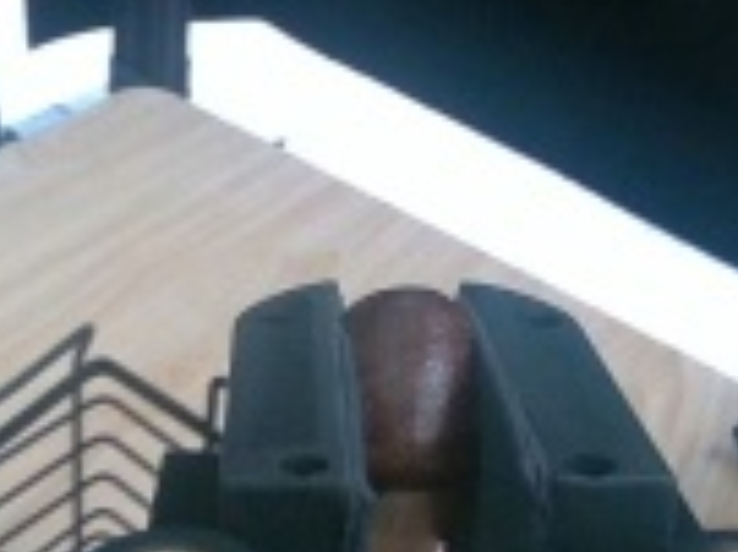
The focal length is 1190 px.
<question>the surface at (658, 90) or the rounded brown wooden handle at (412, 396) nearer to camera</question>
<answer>rounded brown wooden handle at (412, 396)</answer>
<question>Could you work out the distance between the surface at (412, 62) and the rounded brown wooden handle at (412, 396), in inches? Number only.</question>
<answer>61.3</answer>
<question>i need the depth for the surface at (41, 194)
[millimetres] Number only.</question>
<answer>614</answer>
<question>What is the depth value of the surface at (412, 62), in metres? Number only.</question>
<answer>1.627</answer>
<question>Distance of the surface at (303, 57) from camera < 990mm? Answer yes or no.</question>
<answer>No.</answer>
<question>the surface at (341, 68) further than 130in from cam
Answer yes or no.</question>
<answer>No.</answer>
